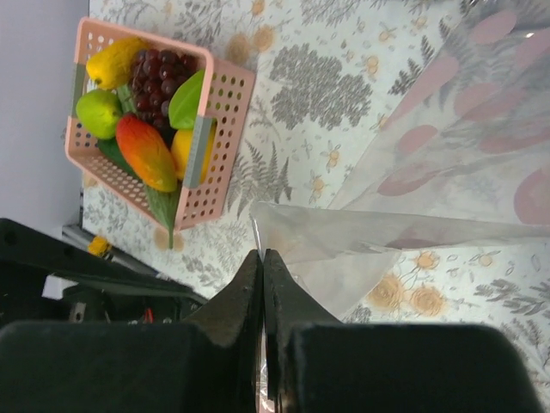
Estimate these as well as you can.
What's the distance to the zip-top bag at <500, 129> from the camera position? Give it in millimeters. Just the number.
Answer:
300
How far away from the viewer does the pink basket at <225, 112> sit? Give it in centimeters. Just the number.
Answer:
42.2
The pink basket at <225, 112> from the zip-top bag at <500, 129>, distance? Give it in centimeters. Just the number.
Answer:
27.0
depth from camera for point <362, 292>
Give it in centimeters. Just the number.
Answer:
38.2
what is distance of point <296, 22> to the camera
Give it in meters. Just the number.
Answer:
0.404
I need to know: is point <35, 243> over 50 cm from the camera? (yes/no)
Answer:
no
